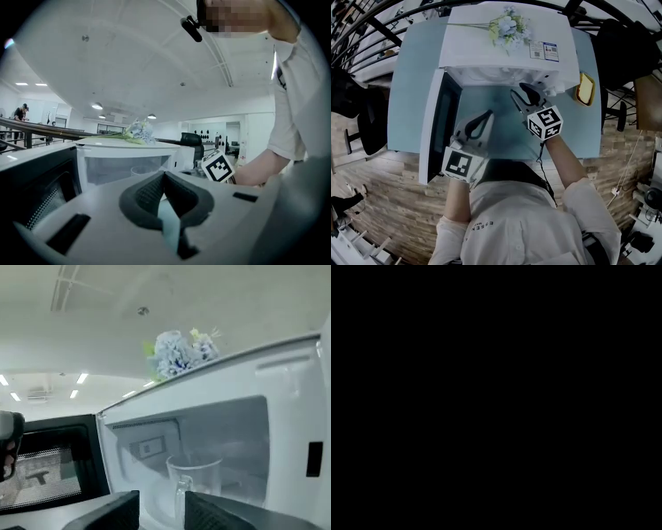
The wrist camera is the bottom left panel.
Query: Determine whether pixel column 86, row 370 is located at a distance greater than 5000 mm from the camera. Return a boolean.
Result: false
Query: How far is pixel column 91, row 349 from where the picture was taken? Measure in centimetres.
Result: 250.6 cm
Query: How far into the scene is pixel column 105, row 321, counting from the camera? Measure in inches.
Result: 101.1 in
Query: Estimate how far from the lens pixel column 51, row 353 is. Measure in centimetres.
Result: 199.9 cm
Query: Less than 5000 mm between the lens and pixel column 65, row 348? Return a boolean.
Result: true
